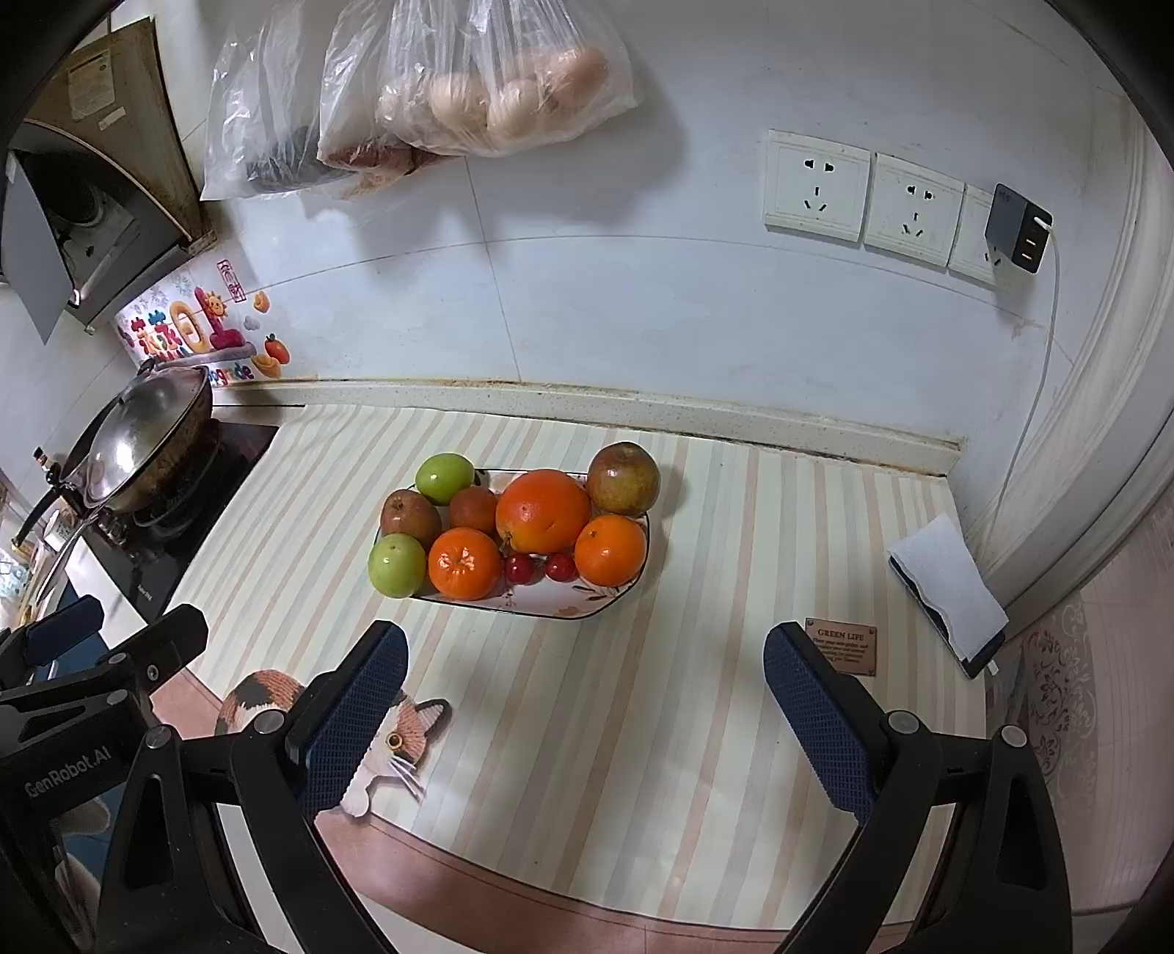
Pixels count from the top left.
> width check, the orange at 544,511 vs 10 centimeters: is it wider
Nope.
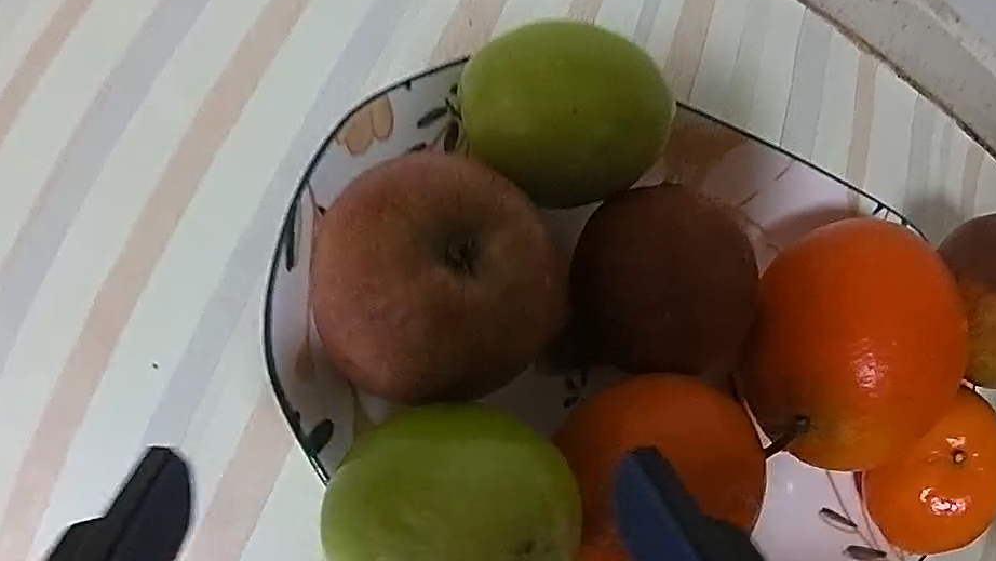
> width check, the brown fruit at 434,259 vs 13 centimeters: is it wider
Nope.
